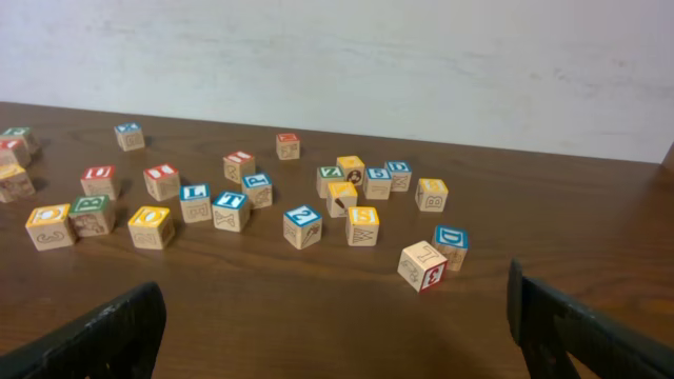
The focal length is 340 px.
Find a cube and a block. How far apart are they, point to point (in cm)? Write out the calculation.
Cube: pixel (47, 225), depth ~ 31.2 cm
Block: pixel (422, 263), depth ~ 29.8 cm
Difference across the image ~ 34.3 cm
Depth difference = 31.2 - 29.8 = 1.4 cm
Distance = sqrt(difference across the image**2 + depth difference**2) = sqrt(34.3**2 + 1.4**2) = 34.3 cm
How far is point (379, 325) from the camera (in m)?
0.28
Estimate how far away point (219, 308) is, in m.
0.28
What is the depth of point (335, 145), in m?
0.56
